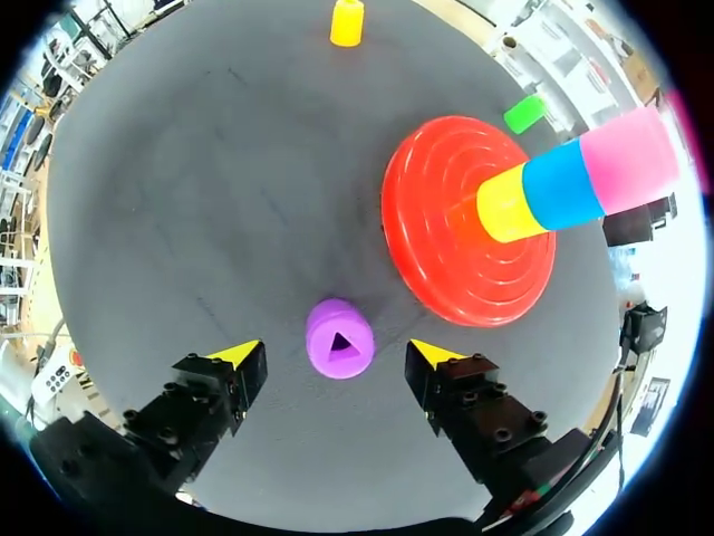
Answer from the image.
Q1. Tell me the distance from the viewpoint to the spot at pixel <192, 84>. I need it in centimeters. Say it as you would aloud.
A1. fifteen centimetres

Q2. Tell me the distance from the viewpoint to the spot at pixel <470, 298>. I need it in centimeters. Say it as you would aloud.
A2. fourteen centimetres

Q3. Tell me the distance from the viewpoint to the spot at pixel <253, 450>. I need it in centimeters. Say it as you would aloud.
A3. fourteen centimetres

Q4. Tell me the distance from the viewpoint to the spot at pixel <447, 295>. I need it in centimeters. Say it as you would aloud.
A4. fourteen centimetres

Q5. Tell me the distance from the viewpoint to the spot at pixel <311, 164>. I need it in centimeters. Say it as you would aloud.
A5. sixteen centimetres

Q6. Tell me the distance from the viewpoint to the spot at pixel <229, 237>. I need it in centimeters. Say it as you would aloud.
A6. fifteen centimetres

